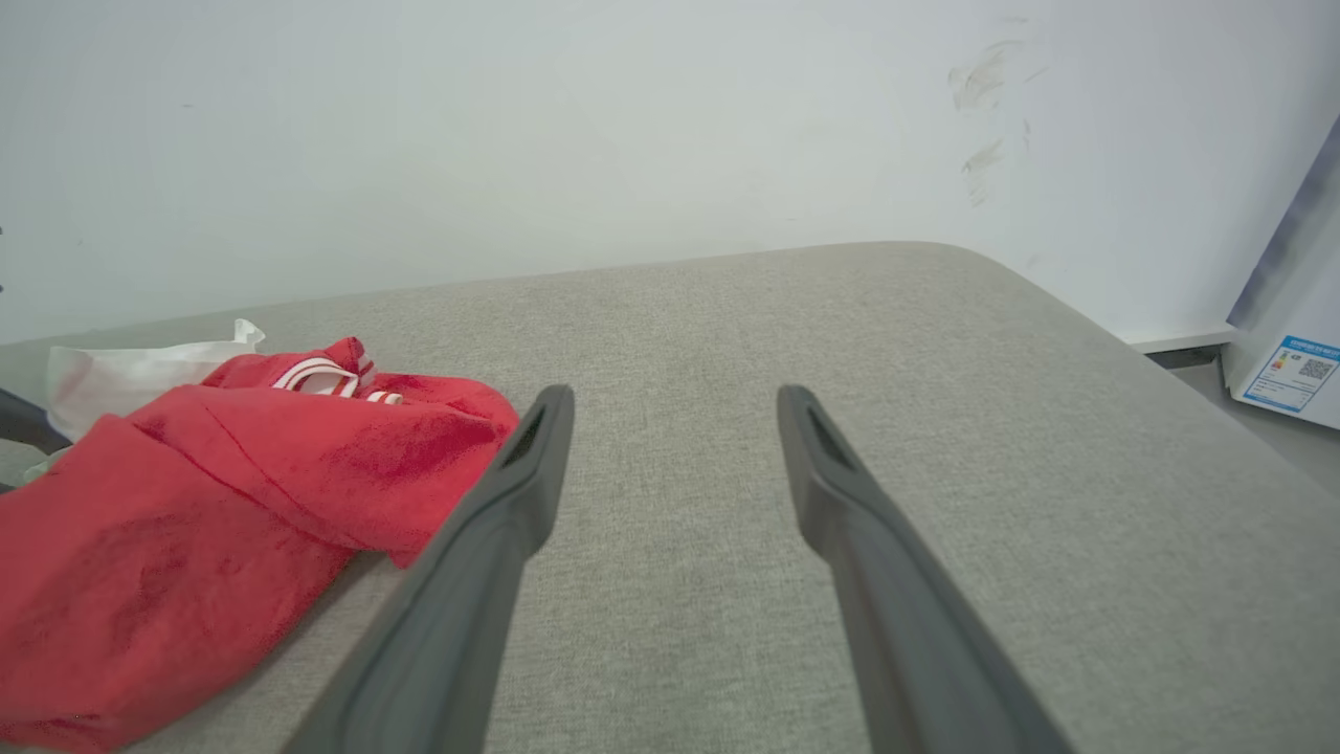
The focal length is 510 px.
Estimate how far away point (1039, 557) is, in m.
0.196
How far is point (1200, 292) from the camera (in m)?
0.730
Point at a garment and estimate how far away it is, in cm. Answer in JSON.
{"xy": [188, 527], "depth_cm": 15.9}
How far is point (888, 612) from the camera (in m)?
0.063
